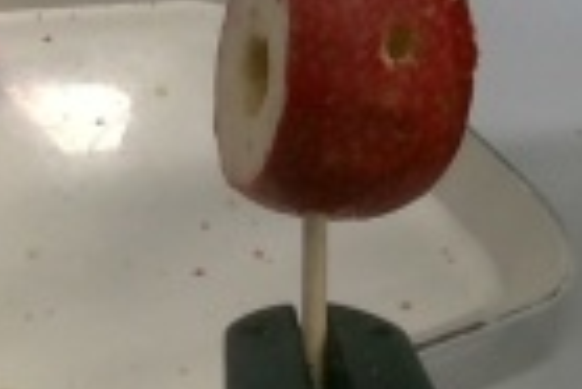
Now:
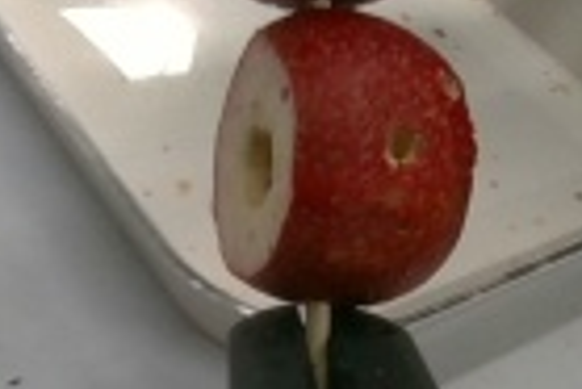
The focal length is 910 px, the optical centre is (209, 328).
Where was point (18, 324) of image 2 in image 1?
out of view
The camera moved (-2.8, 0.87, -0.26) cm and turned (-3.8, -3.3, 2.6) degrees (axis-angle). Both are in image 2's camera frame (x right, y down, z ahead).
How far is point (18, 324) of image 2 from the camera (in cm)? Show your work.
In image 1: out of view, so can't triangulate
Depth by eye: about 15.2 cm
